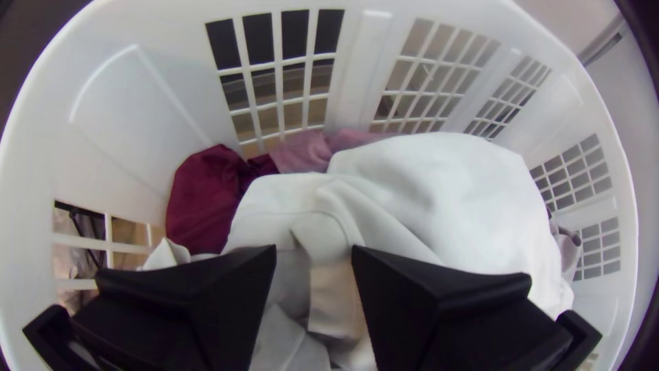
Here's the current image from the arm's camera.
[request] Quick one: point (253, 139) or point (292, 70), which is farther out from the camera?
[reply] point (253, 139)
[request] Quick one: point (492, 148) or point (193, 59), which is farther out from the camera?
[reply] point (492, 148)
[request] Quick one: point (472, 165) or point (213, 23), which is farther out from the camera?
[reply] point (472, 165)
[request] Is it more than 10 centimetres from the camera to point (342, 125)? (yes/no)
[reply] yes
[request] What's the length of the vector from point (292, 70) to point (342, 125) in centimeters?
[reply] 8.1 centimetres
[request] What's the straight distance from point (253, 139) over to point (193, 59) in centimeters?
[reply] 9.5 centimetres
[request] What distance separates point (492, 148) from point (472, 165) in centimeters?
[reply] 3.2 centimetres
